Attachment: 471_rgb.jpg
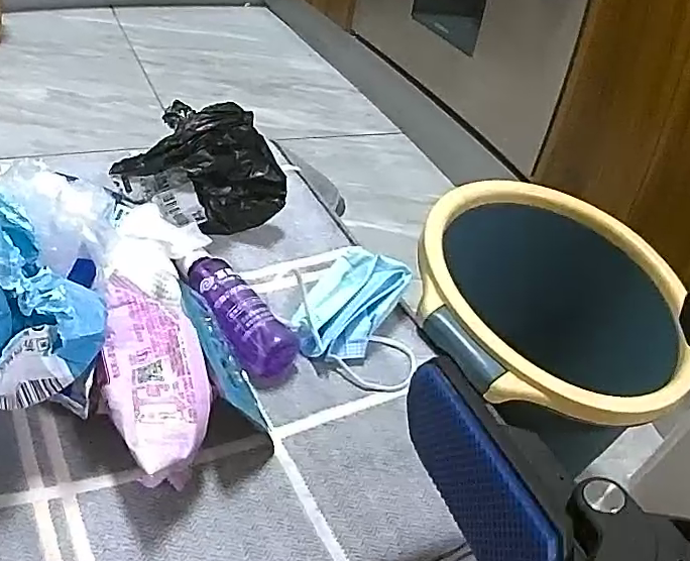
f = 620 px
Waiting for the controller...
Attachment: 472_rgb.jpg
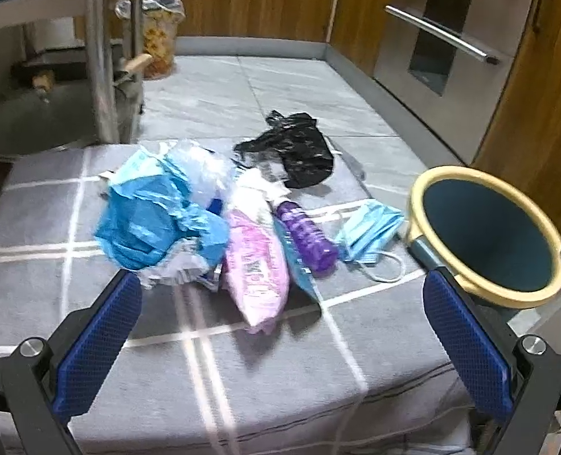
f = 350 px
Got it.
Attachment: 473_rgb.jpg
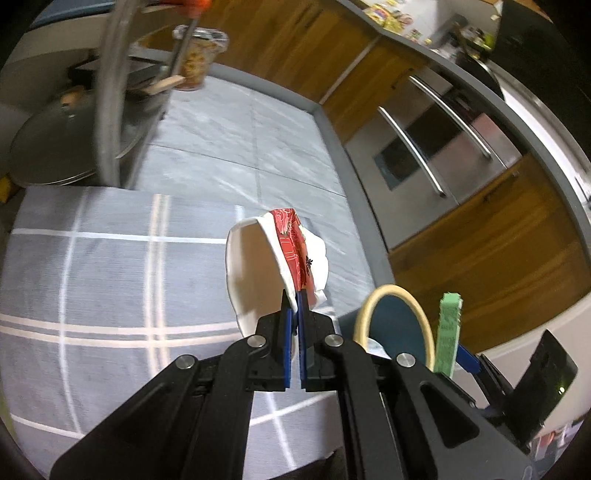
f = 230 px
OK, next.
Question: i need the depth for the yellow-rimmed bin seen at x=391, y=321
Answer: The range from the camera to the yellow-rimmed bin seen at x=391, y=321 is 0.477m.

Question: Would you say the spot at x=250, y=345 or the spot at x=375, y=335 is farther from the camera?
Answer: Between the spot at x=250, y=345 and the spot at x=375, y=335, the object deeper in the scene is the spot at x=375, y=335.

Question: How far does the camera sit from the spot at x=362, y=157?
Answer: The spot at x=362, y=157 is at a depth of 0.937m.

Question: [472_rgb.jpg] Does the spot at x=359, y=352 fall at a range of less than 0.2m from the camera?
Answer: No

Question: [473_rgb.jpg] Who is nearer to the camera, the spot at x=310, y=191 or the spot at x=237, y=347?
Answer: Between the spot at x=310, y=191 and the spot at x=237, y=347, the lens is nearest to the spot at x=237, y=347.

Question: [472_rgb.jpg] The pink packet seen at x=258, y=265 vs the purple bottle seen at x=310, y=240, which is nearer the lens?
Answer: Between the pink packet seen at x=258, y=265 and the purple bottle seen at x=310, y=240, the lens is nearest to the pink packet.

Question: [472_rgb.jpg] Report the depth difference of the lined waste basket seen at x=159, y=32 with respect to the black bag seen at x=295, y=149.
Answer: The distance from the camera to the lined waste basket seen at x=159, y=32 exceeds that to the black bag seen at x=295, y=149 by 0.646m.

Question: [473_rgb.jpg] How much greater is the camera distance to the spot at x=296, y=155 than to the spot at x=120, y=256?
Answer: The distance from the camera to the spot at x=296, y=155 exceeds that to the spot at x=120, y=256 by 0.755m.

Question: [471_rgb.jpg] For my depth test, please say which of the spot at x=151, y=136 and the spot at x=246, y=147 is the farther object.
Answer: Ranking the spot at x=151, y=136 and the spot at x=246, y=147 by depth, the farther comes out as the spot at x=151, y=136.

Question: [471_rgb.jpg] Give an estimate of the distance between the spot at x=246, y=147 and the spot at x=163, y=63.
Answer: Going straight from the spot at x=246, y=147 to the spot at x=163, y=63 covers 0.914m.

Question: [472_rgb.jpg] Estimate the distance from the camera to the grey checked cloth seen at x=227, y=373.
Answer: The distance from the camera to the grey checked cloth seen at x=227, y=373 is 0.271m.

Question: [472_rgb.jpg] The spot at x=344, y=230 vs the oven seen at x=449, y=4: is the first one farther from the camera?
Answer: No

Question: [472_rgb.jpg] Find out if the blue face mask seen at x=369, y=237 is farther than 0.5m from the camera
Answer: No

